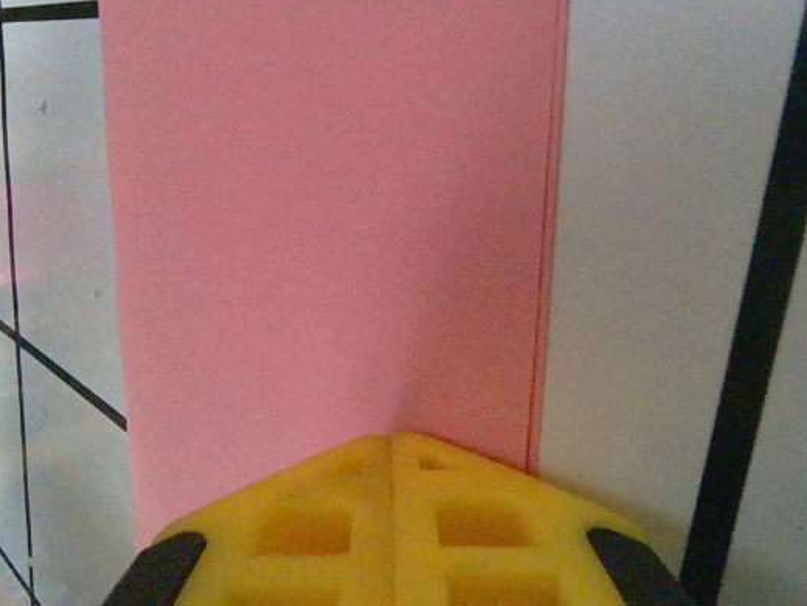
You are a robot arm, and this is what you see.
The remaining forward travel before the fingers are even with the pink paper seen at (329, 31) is 1.7 cm.
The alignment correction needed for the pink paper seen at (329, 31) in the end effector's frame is 0.9 cm left and 6.1 cm up.
